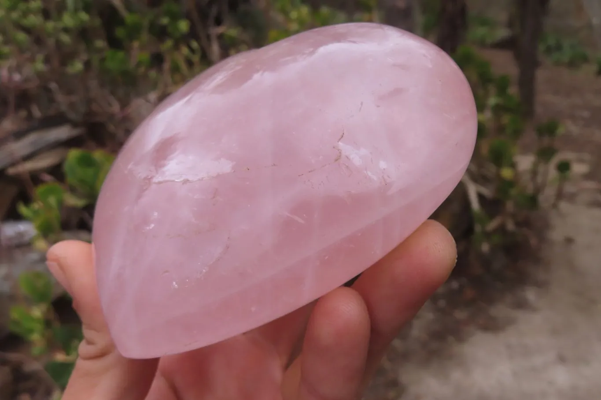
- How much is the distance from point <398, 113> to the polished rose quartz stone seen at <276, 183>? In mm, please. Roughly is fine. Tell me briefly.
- About 37 mm apart.
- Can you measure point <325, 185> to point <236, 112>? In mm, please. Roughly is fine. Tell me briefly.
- Best guess: 32 mm.
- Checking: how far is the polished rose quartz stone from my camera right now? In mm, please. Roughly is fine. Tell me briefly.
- Around 172 mm.
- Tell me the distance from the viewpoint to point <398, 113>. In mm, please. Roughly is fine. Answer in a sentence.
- It's about 181 mm away.
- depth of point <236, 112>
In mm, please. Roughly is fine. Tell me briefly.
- 183 mm.
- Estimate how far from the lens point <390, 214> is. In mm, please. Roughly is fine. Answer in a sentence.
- Its depth is about 174 mm.
